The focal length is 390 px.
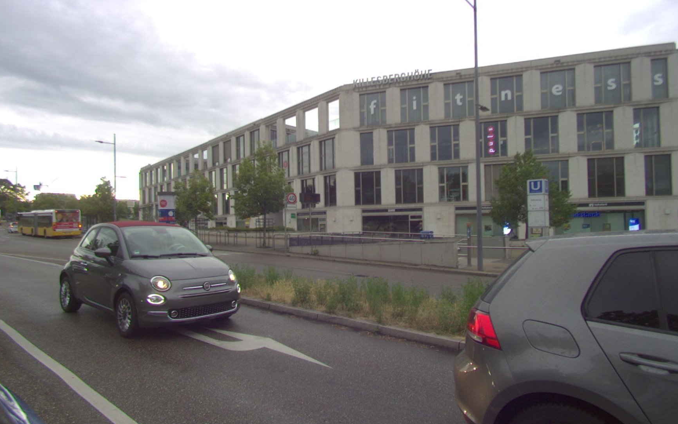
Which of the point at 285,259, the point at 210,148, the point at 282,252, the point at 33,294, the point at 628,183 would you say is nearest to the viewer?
the point at 33,294

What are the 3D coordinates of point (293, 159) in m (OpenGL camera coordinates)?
(-5.52, 6.16, -47.27)

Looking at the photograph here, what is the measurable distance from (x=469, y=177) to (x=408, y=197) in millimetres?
6034

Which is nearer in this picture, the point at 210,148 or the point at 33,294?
the point at 33,294

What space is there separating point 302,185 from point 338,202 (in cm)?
718

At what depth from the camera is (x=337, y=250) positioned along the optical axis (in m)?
18.9

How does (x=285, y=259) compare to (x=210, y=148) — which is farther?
(x=210, y=148)

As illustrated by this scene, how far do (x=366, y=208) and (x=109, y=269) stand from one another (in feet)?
115

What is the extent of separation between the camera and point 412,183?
128ft

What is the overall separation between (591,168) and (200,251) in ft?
124

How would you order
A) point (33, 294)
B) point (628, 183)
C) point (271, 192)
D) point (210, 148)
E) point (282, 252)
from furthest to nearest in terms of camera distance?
point (210, 148)
point (628, 183)
point (271, 192)
point (282, 252)
point (33, 294)

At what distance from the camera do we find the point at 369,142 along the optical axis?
43620 millimetres

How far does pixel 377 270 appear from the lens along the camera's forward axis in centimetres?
1516

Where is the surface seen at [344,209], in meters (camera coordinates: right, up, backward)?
(0.59, 0.29, -40.56)

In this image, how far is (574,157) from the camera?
115 ft

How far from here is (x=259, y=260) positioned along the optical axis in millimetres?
18421

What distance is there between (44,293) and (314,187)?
37069mm

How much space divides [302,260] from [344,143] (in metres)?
23.8

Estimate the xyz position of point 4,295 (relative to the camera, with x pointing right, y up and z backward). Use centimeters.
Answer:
(-700, -169, -802)

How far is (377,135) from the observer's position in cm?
3982

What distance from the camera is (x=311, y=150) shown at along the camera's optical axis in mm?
44624

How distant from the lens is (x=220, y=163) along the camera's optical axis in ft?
203

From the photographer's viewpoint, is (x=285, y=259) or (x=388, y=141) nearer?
(x=285, y=259)
